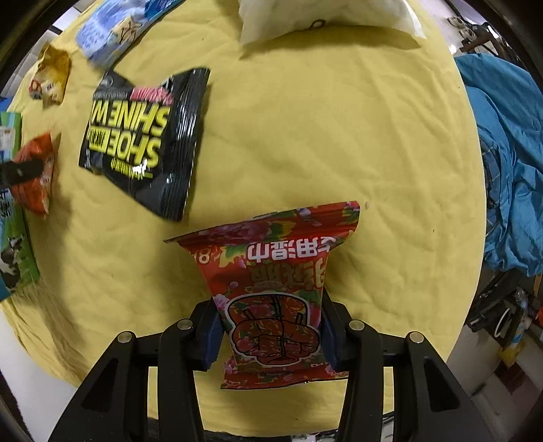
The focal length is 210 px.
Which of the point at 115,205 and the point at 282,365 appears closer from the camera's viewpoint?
the point at 282,365

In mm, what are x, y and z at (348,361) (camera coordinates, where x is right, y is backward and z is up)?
(28, -59, -46)

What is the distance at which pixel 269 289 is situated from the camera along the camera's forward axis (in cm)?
8.0

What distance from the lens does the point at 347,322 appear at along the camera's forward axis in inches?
2.96

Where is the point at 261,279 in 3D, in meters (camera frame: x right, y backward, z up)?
(-0.003, -0.079, -0.019)

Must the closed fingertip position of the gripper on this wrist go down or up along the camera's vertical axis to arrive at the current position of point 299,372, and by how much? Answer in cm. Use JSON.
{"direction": "down", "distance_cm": 3.9}

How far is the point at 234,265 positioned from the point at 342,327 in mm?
50

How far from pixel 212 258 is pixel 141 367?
5.4 cm

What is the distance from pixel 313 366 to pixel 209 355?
0.192ft

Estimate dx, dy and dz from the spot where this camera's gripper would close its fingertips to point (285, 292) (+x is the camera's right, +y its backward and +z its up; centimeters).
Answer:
(0.5, 5.0, 1.2)

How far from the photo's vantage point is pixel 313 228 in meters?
0.076

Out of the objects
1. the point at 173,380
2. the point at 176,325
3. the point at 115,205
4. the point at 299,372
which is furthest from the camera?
the point at 115,205

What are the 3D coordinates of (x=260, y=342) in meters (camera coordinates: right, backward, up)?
(-0.004, -0.087, -0.052)

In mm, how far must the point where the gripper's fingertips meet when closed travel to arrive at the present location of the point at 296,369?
54

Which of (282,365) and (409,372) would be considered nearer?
(409,372)

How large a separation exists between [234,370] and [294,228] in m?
0.087

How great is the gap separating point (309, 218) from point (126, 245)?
11.9 cm

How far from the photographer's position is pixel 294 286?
0.257 feet

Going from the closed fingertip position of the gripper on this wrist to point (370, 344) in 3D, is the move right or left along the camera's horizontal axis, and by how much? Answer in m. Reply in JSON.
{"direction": "right", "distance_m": 0.034}

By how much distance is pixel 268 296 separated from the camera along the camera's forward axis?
0.080 m

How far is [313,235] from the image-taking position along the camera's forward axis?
7.6 cm

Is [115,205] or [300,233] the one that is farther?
[115,205]

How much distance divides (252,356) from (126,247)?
104 mm

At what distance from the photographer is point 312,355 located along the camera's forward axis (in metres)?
0.089

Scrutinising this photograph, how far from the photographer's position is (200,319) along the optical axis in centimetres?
7.8

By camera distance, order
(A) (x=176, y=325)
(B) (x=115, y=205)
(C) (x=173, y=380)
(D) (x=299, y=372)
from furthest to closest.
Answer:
(B) (x=115, y=205) → (D) (x=299, y=372) → (A) (x=176, y=325) → (C) (x=173, y=380)

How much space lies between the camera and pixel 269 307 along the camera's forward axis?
8.2 centimetres
